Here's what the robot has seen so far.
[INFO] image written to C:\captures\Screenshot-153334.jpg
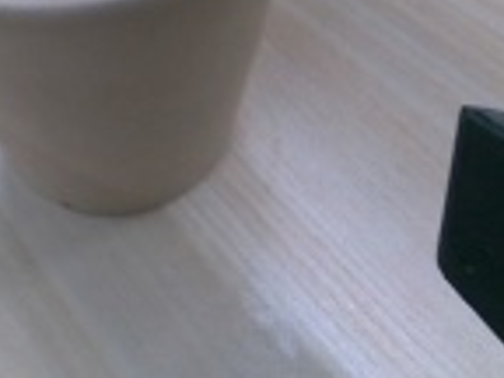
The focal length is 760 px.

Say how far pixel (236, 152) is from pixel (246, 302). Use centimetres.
3.3 centimetres
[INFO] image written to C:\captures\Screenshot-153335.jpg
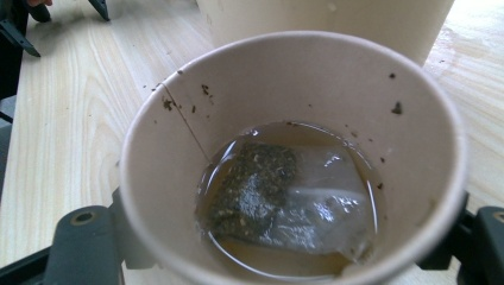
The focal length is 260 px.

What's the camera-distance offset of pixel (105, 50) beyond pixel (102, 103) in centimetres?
6.8 centimetres
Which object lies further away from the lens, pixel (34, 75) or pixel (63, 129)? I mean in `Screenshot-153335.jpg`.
pixel (34, 75)
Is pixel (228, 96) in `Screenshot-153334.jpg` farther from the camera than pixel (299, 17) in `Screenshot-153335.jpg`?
yes
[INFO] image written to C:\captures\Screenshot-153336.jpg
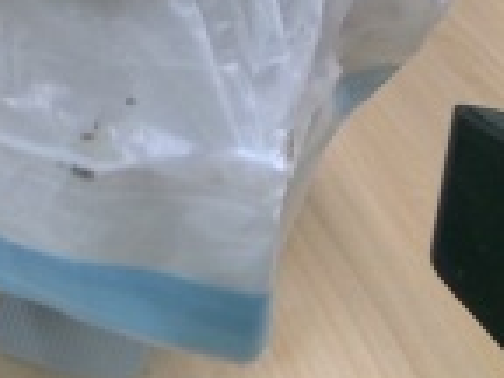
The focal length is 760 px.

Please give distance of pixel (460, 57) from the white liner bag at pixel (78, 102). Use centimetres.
34.3 centimetres
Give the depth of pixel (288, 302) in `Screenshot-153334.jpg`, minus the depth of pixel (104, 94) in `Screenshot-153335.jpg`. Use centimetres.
-7.4 centimetres
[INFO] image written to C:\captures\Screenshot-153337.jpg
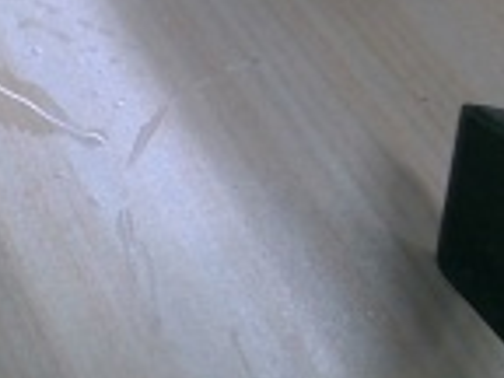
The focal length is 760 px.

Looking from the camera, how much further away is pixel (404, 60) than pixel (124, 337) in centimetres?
2.3 centimetres
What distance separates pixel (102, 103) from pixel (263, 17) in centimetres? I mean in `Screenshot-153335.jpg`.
17.1 centimetres
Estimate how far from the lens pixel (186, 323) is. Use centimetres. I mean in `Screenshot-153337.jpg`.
10.2 centimetres
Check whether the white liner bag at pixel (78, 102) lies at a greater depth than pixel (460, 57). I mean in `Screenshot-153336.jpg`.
no
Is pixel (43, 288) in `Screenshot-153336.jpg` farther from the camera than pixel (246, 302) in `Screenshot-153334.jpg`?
yes
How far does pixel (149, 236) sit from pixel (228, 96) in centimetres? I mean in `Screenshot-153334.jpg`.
3.9 centimetres
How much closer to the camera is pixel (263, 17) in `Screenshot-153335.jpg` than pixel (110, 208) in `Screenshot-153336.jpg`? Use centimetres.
4.3 centimetres
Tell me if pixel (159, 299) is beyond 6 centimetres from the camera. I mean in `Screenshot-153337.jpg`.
yes
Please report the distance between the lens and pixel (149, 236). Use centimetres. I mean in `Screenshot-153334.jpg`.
16.0 centimetres
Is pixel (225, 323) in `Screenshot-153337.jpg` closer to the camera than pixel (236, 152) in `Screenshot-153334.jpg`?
yes
